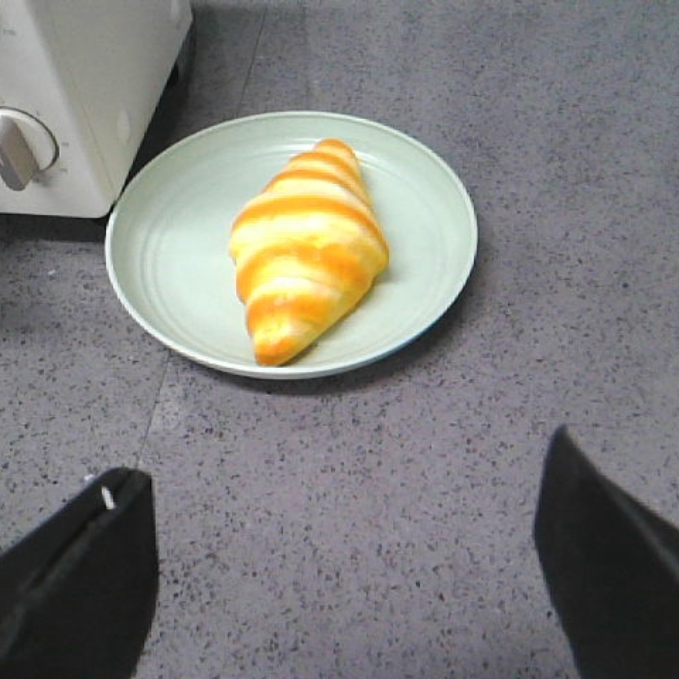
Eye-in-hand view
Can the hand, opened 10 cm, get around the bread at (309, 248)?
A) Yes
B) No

A

